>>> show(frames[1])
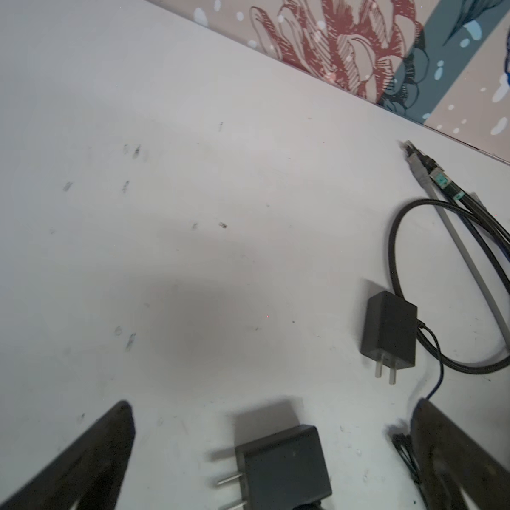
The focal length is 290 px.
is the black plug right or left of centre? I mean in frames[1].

Right

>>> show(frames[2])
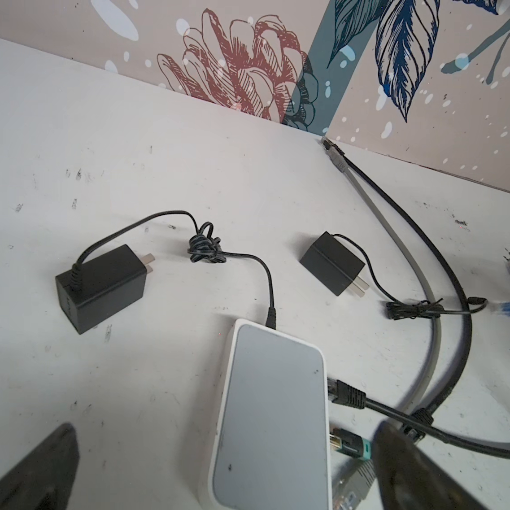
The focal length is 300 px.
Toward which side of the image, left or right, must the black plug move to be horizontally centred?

Right

